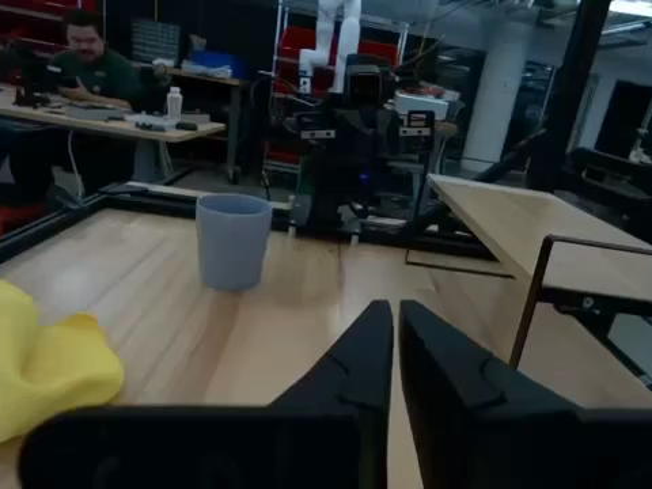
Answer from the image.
Find the grey-blue mug and give the pixel. (Use "None" if it's out of view.)
x=232, y=241
Depth of the point at x=611, y=53 from the viewer?
That's 3.945 meters.
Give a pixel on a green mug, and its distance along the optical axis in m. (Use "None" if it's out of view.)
None
I'd like the distance from the camera to the point at x=450, y=42.
Depth: 4.119 meters.
